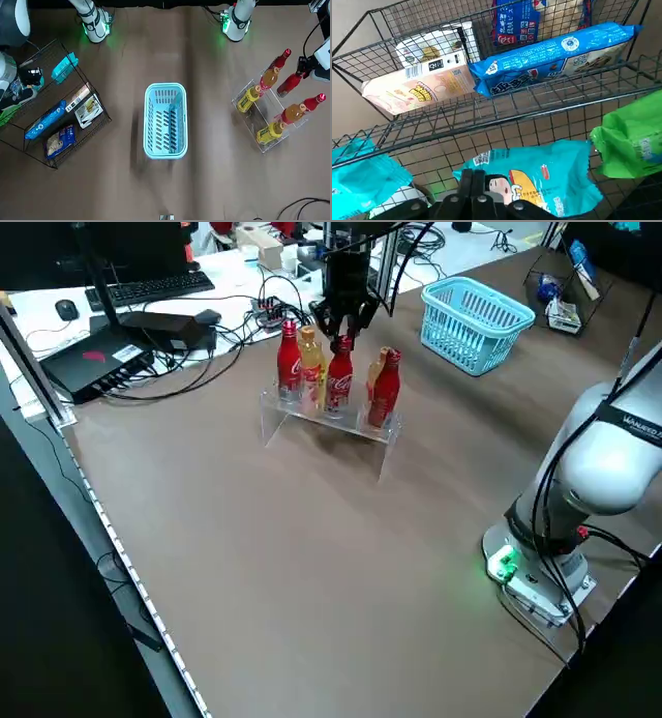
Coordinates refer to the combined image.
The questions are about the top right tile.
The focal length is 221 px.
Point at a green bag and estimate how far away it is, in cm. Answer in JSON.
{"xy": [634, 142], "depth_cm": 13.1}
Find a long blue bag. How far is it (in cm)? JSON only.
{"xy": [554, 57], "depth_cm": 29.2}
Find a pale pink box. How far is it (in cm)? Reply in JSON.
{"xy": [418, 87], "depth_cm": 31.6}
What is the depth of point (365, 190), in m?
0.152
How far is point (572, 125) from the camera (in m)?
0.587
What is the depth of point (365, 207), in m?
0.154
